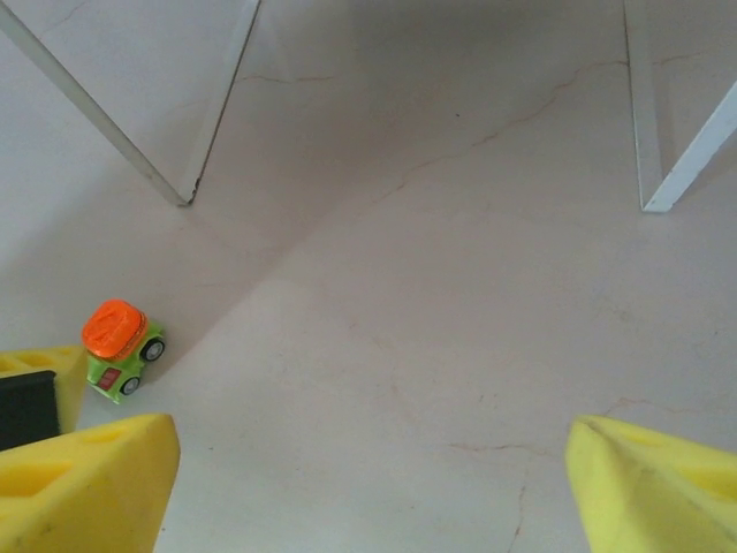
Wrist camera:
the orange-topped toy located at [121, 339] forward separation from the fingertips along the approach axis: 12.0 centimeters
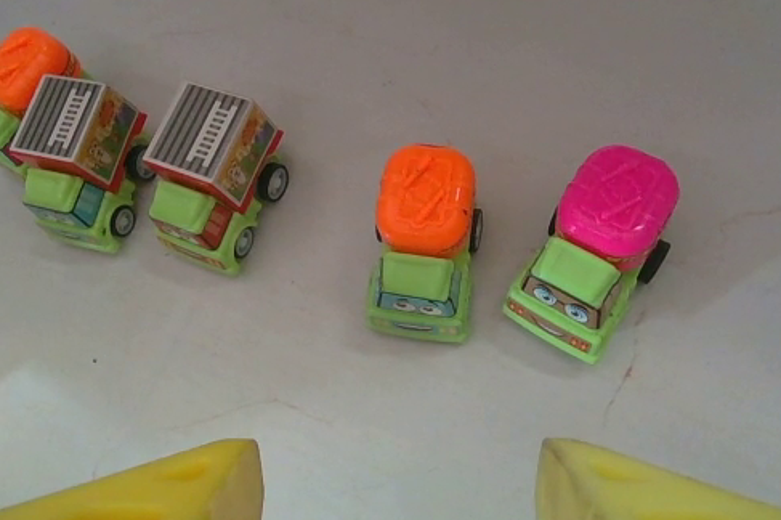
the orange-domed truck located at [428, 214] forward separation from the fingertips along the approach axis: 8.0 centimeters
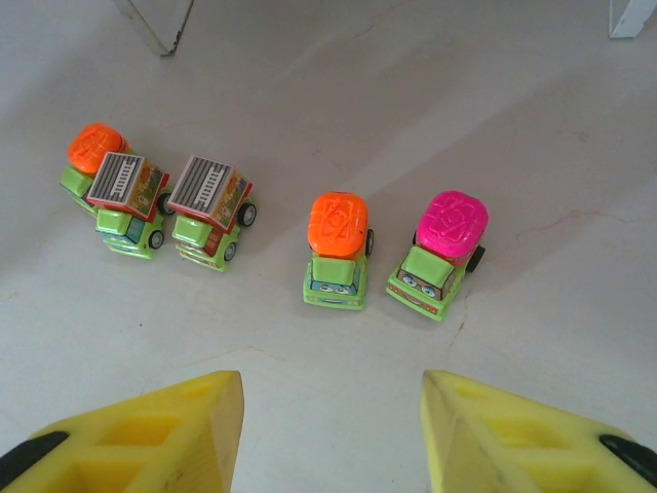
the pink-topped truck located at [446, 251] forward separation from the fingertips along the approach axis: 7.7 centimeters
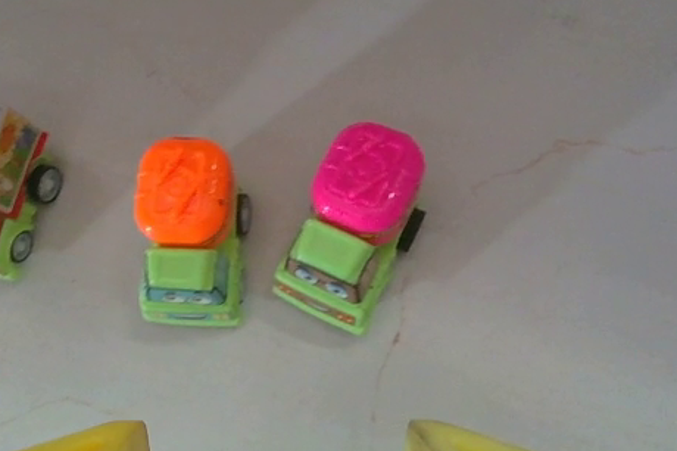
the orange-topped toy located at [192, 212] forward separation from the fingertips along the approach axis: 6.8 centimeters
